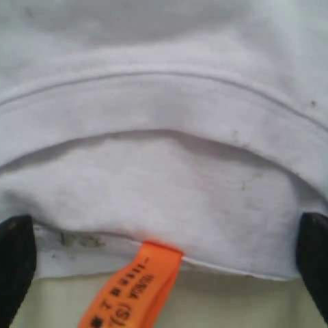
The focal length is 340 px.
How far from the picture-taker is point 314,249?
0.110 m

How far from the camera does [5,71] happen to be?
0.350 feet

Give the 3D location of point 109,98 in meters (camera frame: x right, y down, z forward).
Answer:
(-0.017, -0.021, 0.106)

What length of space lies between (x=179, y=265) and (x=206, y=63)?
68mm

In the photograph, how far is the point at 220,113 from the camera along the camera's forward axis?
4.10 inches

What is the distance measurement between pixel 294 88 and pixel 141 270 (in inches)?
2.88

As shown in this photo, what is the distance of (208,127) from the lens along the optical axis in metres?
0.105

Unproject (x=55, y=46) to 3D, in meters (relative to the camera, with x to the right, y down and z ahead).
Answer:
(-0.034, -0.037, 0.105)

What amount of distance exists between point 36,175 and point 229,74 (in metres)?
0.070

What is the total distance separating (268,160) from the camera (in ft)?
0.360

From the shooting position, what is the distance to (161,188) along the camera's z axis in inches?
4.48

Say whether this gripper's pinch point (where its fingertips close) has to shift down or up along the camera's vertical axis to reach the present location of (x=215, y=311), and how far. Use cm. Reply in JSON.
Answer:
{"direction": "down", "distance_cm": 3.2}

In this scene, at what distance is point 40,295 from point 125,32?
0.109 m

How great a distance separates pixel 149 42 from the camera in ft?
0.339

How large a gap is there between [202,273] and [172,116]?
0.064 metres

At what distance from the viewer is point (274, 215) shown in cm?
11.5

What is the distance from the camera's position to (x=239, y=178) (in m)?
0.113

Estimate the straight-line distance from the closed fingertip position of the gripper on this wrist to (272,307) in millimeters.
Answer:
53

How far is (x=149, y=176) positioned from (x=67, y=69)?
4.3cm

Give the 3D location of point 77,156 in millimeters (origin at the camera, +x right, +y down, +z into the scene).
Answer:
(-29, -3, 112)

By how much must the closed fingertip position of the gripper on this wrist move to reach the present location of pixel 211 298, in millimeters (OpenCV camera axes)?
(17, 26, 15)

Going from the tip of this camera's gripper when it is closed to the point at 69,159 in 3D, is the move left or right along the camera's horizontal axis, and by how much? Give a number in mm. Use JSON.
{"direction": "left", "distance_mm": 33}
